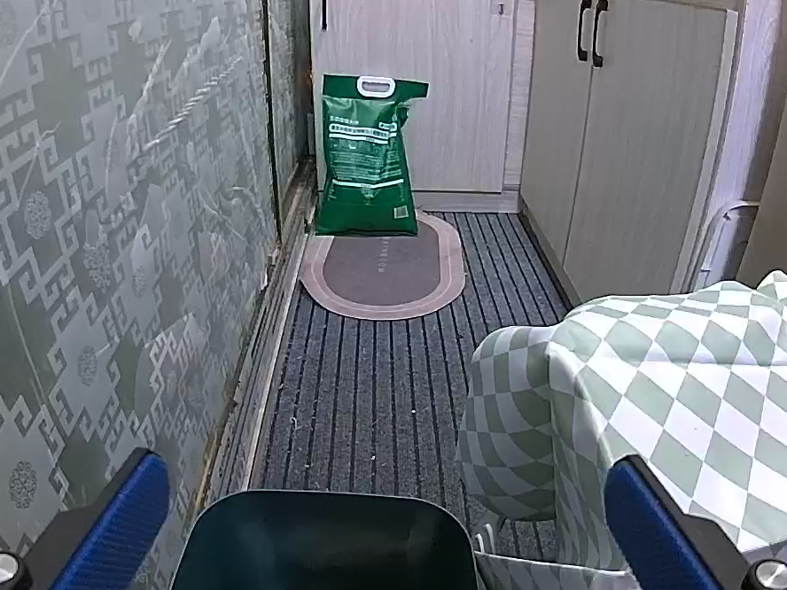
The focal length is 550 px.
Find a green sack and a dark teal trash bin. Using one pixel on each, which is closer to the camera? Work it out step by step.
Green sack: pixel (365, 197), depth ~ 137.4 cm
Dark teal trash bin: pixel (276, 569), depth ~ 46.2 cm
Depths: 46.2 < 137.4
Closer: dark teal trash bin
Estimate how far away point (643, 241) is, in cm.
77.8
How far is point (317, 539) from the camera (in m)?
0.444
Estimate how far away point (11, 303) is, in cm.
25.7
